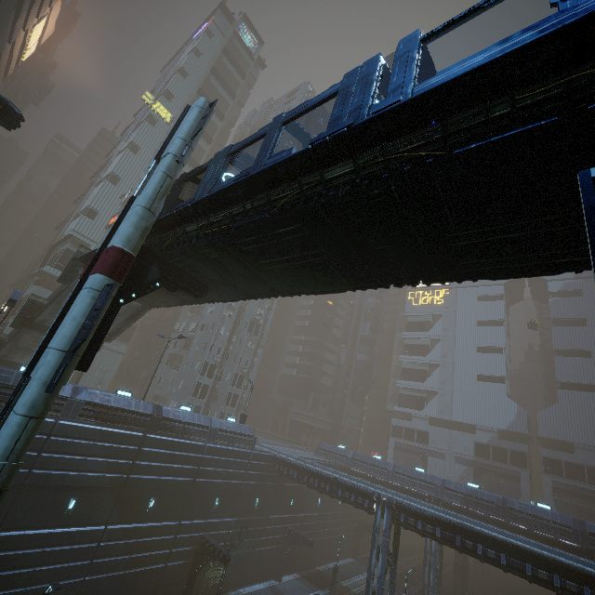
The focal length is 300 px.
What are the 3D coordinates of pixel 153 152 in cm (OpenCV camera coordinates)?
(-2171, -2199, 4497)

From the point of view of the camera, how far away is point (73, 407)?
19938 millimetres

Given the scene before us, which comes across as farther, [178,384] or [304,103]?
[178,384]

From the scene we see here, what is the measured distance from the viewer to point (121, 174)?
135 feet

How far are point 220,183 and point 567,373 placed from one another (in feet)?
223

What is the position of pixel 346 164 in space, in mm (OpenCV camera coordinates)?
(1063, -2906, 6480)

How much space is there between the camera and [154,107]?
45469mm

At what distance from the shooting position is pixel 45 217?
7862 cm

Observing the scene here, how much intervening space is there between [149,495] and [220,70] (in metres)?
62.9

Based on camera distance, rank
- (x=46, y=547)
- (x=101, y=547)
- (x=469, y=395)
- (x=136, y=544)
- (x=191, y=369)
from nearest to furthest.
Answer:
(x=46, y=547)
(x=101, y=547)
(x=136, y=544)
(x=191, y=369)
(x=469, y=395)

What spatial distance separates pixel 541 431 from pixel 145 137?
262ft

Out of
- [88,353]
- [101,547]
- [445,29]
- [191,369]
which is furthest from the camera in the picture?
[191,369]

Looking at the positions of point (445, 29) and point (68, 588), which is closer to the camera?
point (445, 29)

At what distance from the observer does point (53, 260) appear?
37656 mm

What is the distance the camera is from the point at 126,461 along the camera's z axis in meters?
21.8

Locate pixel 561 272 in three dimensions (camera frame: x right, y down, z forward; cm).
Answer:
(635, -59, 717)

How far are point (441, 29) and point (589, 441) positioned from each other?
65.8 metres

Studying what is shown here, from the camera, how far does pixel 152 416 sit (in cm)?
2380

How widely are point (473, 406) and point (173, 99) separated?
77278 mm

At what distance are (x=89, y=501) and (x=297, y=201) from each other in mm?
24890

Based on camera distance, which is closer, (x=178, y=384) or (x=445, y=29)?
(x=445, y=29)

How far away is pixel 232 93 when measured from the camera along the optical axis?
54094 millimetres

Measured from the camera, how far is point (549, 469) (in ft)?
159
